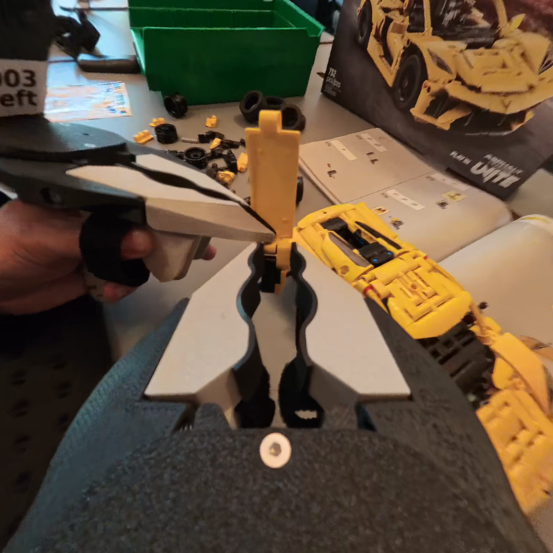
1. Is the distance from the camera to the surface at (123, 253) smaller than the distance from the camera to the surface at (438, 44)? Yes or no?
yes
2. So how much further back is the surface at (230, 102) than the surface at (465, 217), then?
14.9 cm
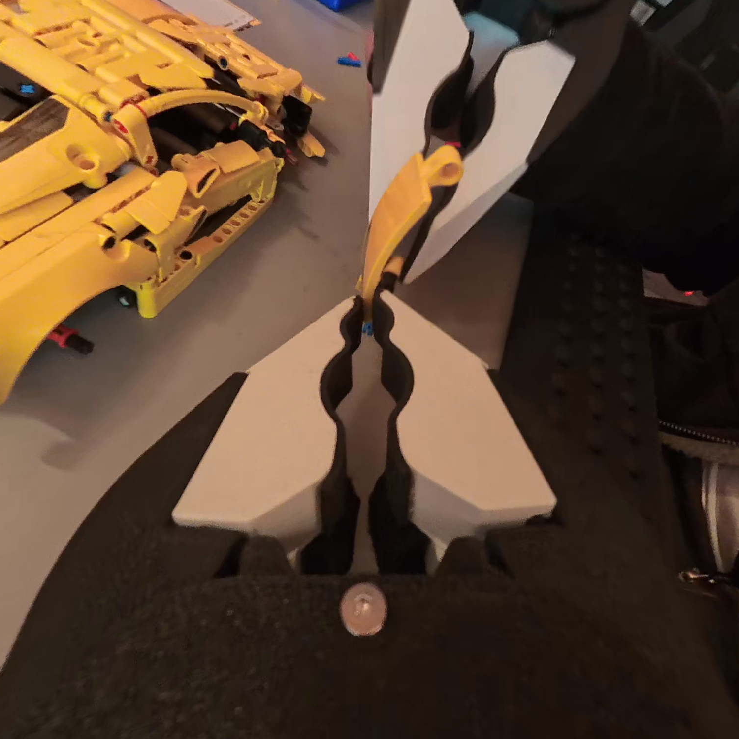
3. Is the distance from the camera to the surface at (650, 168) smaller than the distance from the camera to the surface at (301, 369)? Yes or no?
no
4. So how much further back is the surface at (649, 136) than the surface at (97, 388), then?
8.8 cm
